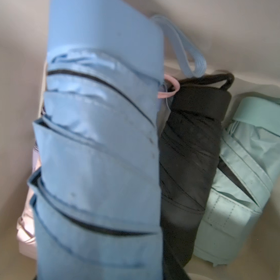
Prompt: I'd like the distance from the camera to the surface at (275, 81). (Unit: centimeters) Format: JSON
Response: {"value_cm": 16.3}

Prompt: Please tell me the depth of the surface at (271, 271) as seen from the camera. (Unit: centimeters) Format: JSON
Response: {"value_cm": 19.0}

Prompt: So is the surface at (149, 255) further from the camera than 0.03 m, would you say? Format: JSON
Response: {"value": true}

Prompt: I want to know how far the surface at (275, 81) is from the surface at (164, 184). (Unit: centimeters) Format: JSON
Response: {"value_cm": 12.3}

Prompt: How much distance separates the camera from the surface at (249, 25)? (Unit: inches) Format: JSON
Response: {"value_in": 3.9}

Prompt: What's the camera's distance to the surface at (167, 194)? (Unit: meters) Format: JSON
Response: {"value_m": 0.166}

